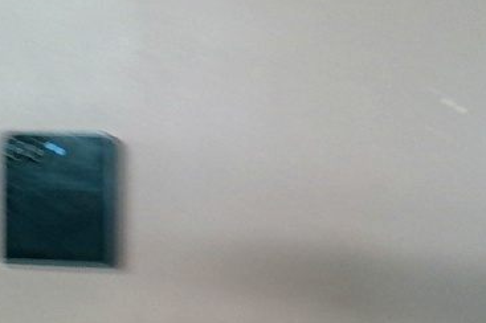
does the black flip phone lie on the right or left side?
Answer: left
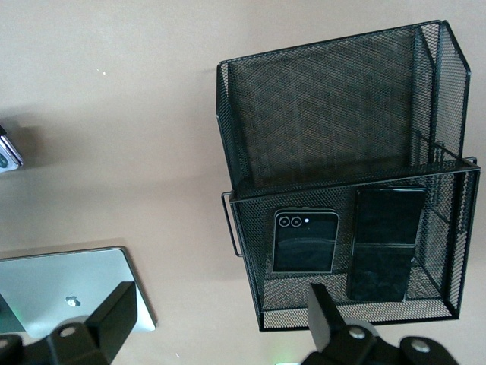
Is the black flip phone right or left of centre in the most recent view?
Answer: right
